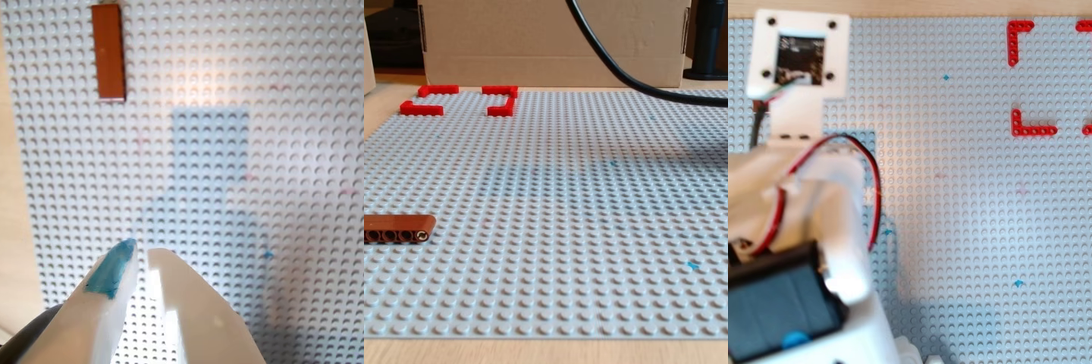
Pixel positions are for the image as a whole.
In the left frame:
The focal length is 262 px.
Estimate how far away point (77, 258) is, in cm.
19.3
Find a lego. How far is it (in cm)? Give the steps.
Pixel: (109, 51)
Edges: (95, 53), (123, 51)
Apparent size = sqrt((123 - 95)^2 + (53 - 51)^2) = 28 px
True size ≈ 1.6 cm
Distance from the camera = focal length * true size / apparent size = 262 * 1.6 / 28 = 15.0 cm
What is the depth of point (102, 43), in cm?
14.4
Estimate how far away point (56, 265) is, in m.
0.197
